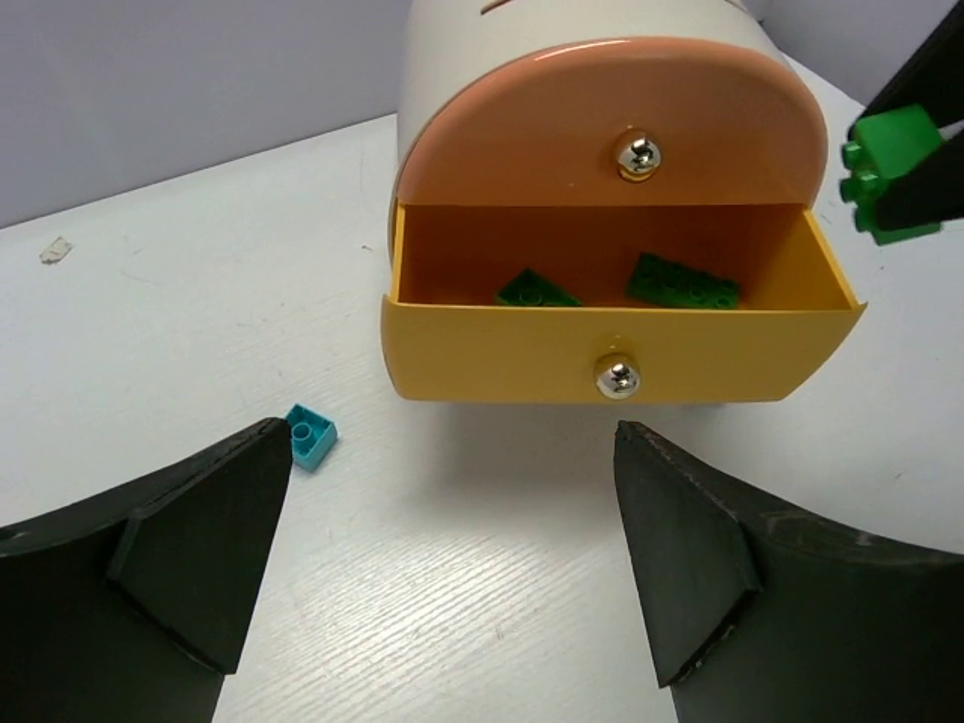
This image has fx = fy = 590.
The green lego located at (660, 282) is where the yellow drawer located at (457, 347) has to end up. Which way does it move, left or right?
Right
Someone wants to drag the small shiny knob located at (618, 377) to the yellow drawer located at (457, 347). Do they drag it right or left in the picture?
Left
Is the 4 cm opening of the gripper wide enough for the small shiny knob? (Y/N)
Y
